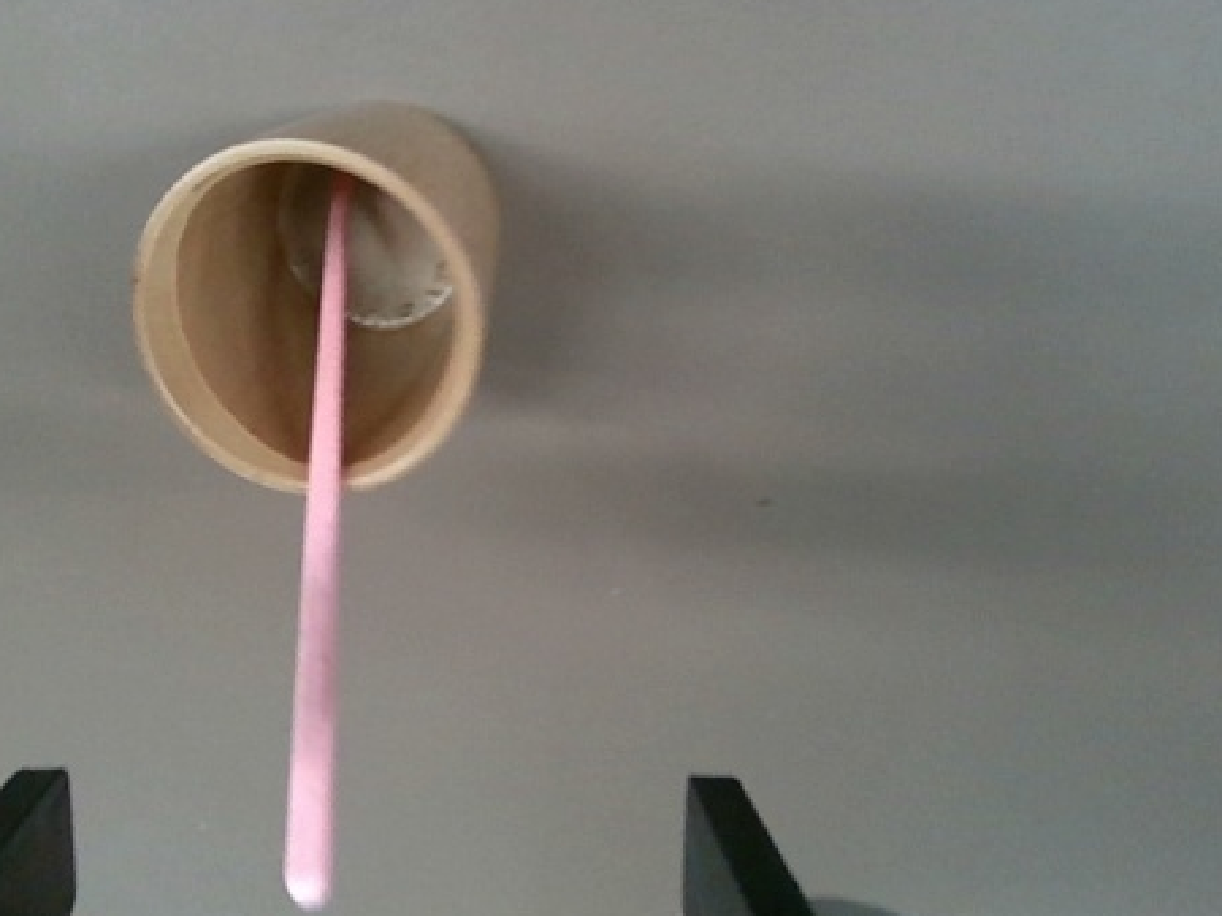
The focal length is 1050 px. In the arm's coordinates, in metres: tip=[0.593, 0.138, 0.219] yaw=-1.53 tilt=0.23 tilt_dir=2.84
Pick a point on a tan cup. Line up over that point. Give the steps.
Tan cup: at (220, 299)
Going straight down, the gripper lands at: (469, 386)
Error right in the picture ≈ -0.061 m
Error up in the picture ≈ 0.051 m
Picture right, in the arm's axes = (cos(yaw), sin(yaw)) = (cos(-1.53), sin(-1.53)) = (0.041, -0.999)
Picture up, in the arm's axes = (-sin(yaw), cos(yaw)) = (0.999, 0.041)
Move = error right · picture right + error up · picture up = -0.061 · (0.041, -0.999) + 0.051 · (0.999, 0.041) = (0.048, 0.063) m
New position = tip + move = (0.593, 0.138) + (0.048, 0.063) = (0.641, 0.201) m
Distance to move = √(0.048² + 0.063²) = 0.079 m
Lined up before the move (within 0.02 m)? 0.079 ≥ 0.02, so no
